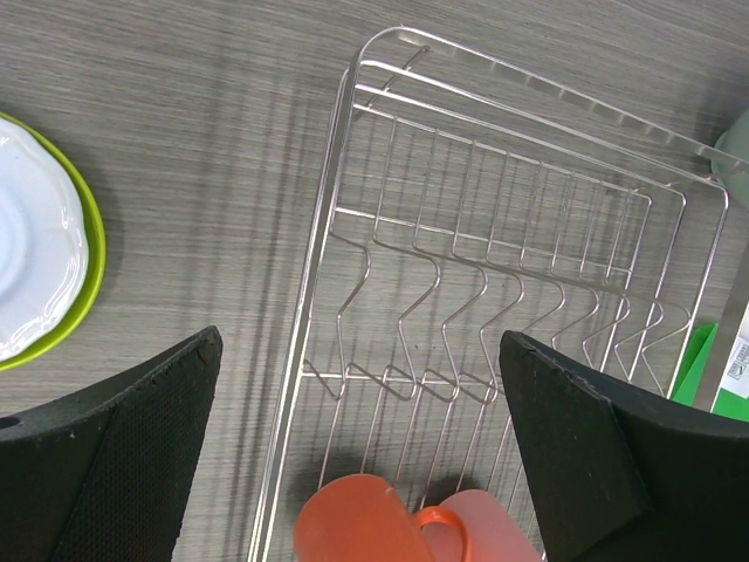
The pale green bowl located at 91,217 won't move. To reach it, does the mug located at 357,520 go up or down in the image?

up

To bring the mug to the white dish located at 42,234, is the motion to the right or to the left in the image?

left

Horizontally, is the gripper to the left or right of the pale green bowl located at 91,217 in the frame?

right

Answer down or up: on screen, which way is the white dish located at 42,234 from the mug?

up

